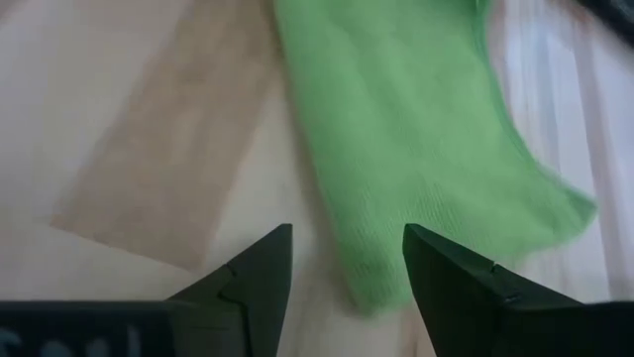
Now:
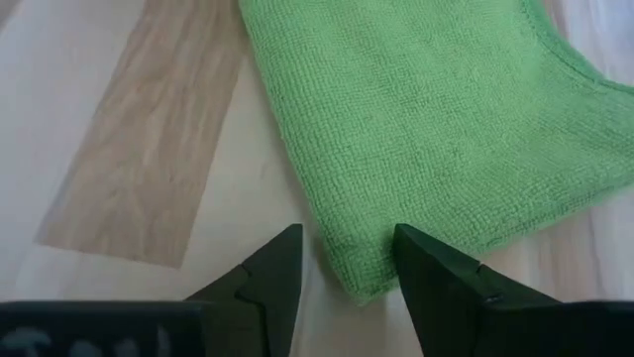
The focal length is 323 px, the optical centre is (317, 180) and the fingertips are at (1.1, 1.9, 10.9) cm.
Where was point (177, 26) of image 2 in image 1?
[218, 30]
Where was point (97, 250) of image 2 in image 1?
[112, 241]
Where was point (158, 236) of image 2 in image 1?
[178, 235]
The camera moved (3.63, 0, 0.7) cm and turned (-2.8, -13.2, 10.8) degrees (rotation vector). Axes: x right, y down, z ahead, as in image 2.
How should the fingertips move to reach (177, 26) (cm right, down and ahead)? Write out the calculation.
Match in image 1: (218, 30)
Lens distortion: small
Corrected for the turn = (218, 30) rotated by (2.8, 13.2, -10.8) degrees = (267, 33)
Parallax in x = 267 - 177 = 90 px
Pixels from centre = 267 - 317 = -50 px
Depth = (focal length * move right - pixels from centre * move ahead) / parallax = (323 * 3.63 - (-50) * 0.7) / 90 = (1172.49 - (-35)) / 90 = 1207.49 / 90 = 13.4 cm
Right of the camera = (x - centre x) * depth / focal length = (177 - 317) * 13.4 / 323 = -5.8 cm
Down from the camera = (y - centre y) * depth / focal length = (26 - 180) * 13.4 / 323 = -6.4 cm
From the fingertips = (right, down, depth) - fingertips = (-5.8, -6.4, 13.4) - (1.1, 1.9, 10.9) = (-6.9, -8.3, 2.5) cm
Would closing now pinch that exact spot? no
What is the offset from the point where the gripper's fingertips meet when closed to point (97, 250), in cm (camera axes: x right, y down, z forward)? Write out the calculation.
Match in image 1: (112, 241)
Lens distortion: small
Corrected for the turn = (112, 241) rotated by (2.8, 13.2, -10.8) degrees = (217, 246)
Parallax in x = 217 - 97 = 120 px
Pixels from centre = 217 - 317 = -100 px
Depth = (focal length * move right - pixels from centre * move ahead) / parallax = (323 * 3.63 - (-100) * 0.7) / 120 = (1172.49 - (-70)) / 120 = 1242.49 / 120 = 10.4 cm
Right of the camera = (x - centre x) * depth / focal length = (97 - 317) * 10.4 / 323 = -7.1 cm
Down from the camera = (y - centre y) * depth / focal length = (250 - 180) * 10.4 / 323 = 2.3 cm
From the fingertips = (right, down, depth) - fingertips = (-7.1, 2.3, 10.4) - (1.1, 1.9, 10.9) = (-8.2, 0.4, -0.5) cm
Would closing now pinch that exact spot? no
